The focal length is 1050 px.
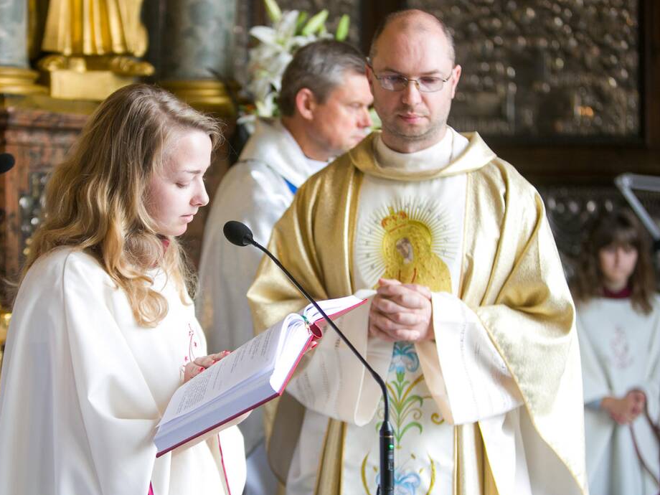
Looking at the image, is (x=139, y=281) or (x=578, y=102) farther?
(x=578, y=102)

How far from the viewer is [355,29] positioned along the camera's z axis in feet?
18.6

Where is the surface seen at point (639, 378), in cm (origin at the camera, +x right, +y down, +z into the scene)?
(136, 58, 462)

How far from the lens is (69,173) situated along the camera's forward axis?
222cm

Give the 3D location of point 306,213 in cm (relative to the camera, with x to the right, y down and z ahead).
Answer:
(-7, -10, 305)

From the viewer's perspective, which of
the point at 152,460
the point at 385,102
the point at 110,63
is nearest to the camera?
the point at 152,460

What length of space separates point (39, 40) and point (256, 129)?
1199 millimetres

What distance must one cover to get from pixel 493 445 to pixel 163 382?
1.02 m

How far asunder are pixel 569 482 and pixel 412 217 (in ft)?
2.73

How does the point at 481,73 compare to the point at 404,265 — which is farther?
the point at 481,73

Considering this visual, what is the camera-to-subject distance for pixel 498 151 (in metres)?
5.59

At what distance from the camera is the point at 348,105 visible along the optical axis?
3.82 meters

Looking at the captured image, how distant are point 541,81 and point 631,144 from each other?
22.7 inches

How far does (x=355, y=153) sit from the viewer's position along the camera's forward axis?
9.95 ft

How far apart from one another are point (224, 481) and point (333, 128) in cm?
184

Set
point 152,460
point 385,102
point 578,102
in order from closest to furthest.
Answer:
point 152,460
point 385,102
point 578,102

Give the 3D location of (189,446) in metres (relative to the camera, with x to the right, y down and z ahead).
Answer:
(-0.27, 0.38, 2.00)

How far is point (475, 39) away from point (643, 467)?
2.40 m

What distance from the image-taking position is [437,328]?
267 cm

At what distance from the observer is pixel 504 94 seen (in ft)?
18.5

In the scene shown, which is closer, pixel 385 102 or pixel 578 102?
pixel 385 102

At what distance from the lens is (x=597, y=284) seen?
4.69 metres

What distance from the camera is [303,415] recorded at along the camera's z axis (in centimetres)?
310
